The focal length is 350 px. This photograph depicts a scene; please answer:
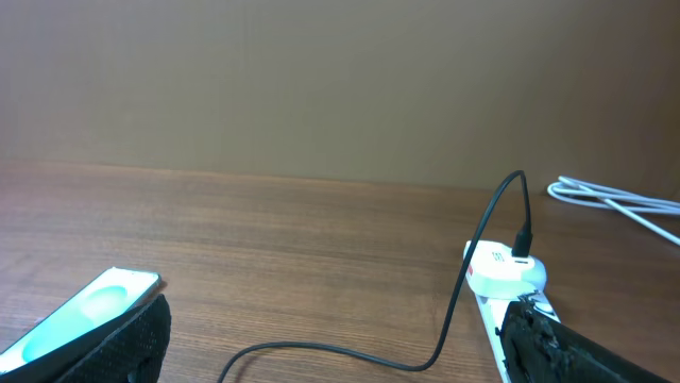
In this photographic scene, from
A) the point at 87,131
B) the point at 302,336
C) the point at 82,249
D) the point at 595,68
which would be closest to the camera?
the point at 302,336

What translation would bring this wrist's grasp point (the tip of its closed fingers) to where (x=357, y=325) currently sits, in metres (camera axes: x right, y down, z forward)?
(0.020, 0.095, 0.237)

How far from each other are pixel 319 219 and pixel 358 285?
15.2cm

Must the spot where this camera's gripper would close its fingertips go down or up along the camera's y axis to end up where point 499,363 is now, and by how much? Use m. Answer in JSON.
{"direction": "down", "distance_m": 0.112}

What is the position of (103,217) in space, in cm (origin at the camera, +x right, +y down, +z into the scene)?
(-34.4, 4.0, 50.5)

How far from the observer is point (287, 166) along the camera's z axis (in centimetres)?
65.1

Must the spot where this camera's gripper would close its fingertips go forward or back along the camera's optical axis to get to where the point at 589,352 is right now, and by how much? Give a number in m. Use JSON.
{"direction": "back", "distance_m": 0.029}

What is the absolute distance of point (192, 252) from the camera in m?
0.431

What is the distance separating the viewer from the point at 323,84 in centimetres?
58.0

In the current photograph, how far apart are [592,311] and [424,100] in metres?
0.372

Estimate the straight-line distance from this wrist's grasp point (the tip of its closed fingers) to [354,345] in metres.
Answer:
0.241

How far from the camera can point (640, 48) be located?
1.679 feet

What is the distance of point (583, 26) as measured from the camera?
19.94 inches

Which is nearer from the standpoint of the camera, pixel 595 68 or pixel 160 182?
pixel 595 68

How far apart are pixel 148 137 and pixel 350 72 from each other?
0.401m

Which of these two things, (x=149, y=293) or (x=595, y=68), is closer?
(x=149, y=293)

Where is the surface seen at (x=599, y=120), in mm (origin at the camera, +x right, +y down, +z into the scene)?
(434, -115, 562)

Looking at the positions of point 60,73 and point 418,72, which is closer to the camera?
point 418,72

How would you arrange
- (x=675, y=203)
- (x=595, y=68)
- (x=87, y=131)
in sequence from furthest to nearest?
(x=87, y=131), (x=675, y=203), (x=595, y=68)

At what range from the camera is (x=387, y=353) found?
304 mm

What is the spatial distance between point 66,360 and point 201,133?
24.69 inches

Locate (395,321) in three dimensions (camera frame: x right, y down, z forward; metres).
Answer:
(0.058, 0.128, 0.337)

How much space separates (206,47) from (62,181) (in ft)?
1.171

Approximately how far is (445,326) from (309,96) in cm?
42.0

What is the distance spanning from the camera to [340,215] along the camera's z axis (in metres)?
0.528

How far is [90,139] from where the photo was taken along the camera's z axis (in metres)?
0.667

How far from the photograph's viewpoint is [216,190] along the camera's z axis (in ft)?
1.940
